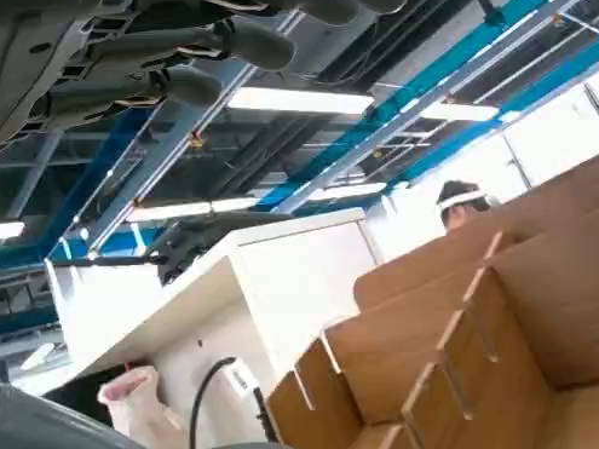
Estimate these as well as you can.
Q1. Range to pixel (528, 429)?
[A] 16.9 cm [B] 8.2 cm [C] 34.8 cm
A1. [A]

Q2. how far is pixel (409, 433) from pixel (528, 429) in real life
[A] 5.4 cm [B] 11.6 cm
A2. [A]

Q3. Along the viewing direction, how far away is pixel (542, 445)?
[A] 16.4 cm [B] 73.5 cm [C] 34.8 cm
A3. [A]

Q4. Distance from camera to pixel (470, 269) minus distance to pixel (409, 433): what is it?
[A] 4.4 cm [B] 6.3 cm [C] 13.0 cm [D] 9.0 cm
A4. [B]

